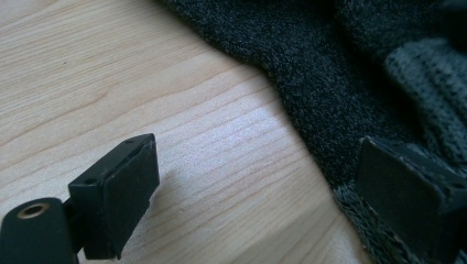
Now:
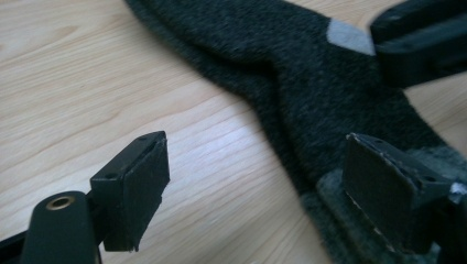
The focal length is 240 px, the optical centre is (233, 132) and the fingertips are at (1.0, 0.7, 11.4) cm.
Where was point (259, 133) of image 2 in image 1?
[278, 115]
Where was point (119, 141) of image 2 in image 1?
[106, 126]
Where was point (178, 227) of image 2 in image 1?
[177, 233]
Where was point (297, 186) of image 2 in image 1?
[329, 178]
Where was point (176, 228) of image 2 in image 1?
[174, 235]
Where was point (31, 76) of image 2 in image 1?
[7, 51]
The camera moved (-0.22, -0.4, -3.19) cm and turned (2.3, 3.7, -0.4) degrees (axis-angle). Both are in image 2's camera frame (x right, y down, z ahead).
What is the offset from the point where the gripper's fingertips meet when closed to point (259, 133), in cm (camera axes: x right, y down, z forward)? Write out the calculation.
In image 1: (278, 115)
Lens distortion: small
Corrected for the turn = (278, 115) rotated by (-2.3, -3.7, 0.4) degrees = (262, 125)
Parallax in y = 125 − 133 = -8 px, too small to triangulate
Depth ≈ 16.7 cm
Right of the camera = (x − centre x) × depth ÷ focal length = (259 − 233) × 16.7 ÷ 240 = 1.8 cm
Down from the camera = (y − centre y) × depth ÷ focal length = (133 − 132) × 16.7 ÷ 240 = 0.1 cm
From the fingertips = (right, down, depth) − fingertips = (1.8, 0.1, 16.7) − (1.0, 0.7, 11.4) = (0.8, -0.6, 5.3) cm
Between the fingers? no
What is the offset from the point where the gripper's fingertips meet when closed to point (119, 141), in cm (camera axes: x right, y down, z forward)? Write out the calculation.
In image 1: (106, 126)
Lens distortion: small
Corrected for the turn = (106, 126) rotated by (-2.3, -3.7, 0.4) degrees = (85, 135)
Parallax in x = 85 − 119 = -34 px
Pixels from centre = 85 − 233 = -148 px
Depth = (focal length × move right − pixels from centre × move ahead) ÷ parallax = (240 × (-0.22) − (-148) × (-3.19)) ÷ (-34) = (-52.8 − 472.12) ÷ (-34) = -524.92 ÷ (-34) = 15.4 cm
Right of the camera = (x − centre x) × depth ÷ focal length = (119 − 233) × 15.4 ÷ 240 = -7.3 cm
Down from the camera = (y − centre y) × depth ÷ focal length = (141 − 132) × 15.4 ÷ 240 = 0.6 cm
From the fingertips = (right, down, depth) − fingertips = (-7.3, 0.6, 15.4) − (1.0, 0.7, 11.4) = (-8.3, -0.1, 4.0) cm
Between the fingers? no
